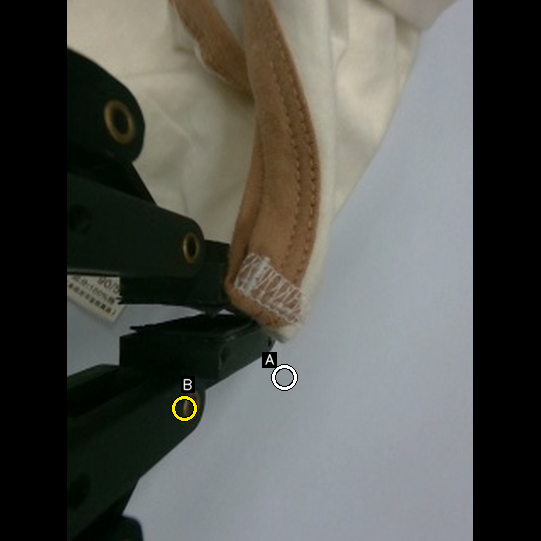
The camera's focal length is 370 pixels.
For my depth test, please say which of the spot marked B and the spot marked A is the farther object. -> the spot marked A
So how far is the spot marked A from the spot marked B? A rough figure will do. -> 0.08 m
